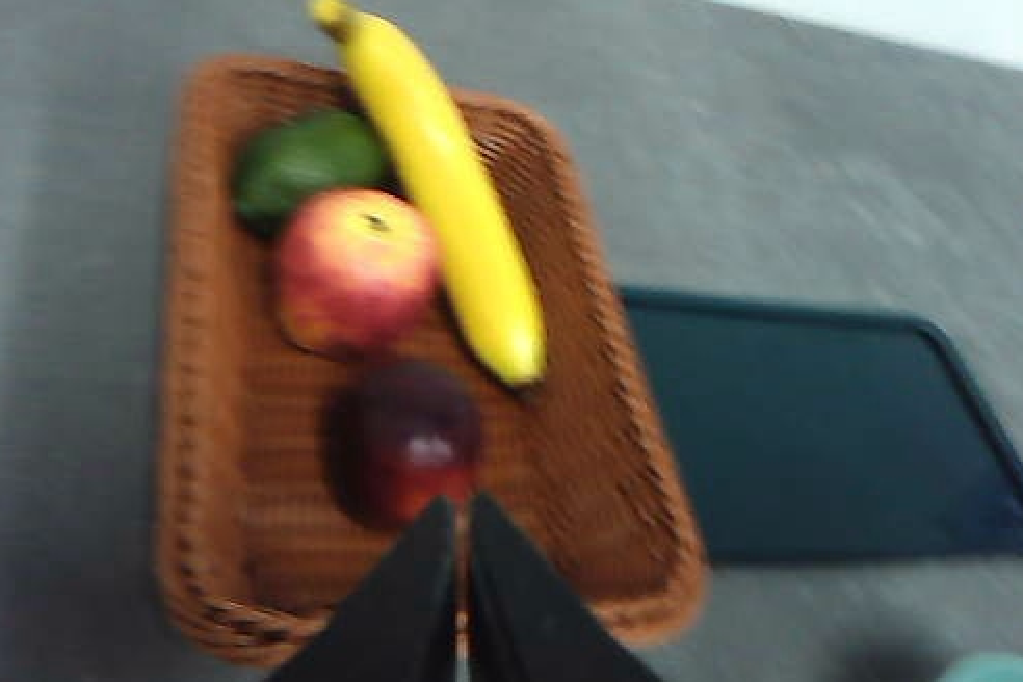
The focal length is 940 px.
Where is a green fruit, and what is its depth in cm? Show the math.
Location: (306, 165)
Endpoints: (232, 197), (376, 137)
Span in the image = √((376 − 232)² + (197 − 137)²) = 156 px
True span ≈ 7.3 cm
Depth = focal length × true span / span in the image = 940 × 7.3 / 156 = 44.0 cm
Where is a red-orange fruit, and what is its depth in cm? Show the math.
Location: (352, 269)
Endpoints: (275, 271), (437, 271)
Span in the image = 437 − 275 = 162 px
True span ≈ 6.8 cm
Depth = focal length × true span / span in the image = 940 × 6.8 / 162 = 39.5 cm
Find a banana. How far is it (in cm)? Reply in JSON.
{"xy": [450, 181], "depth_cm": 43.8}
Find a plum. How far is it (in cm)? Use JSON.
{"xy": [406, 437], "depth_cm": 34.2}
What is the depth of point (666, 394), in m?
0.490
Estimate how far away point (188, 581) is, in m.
0.286
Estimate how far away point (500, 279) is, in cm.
43.1
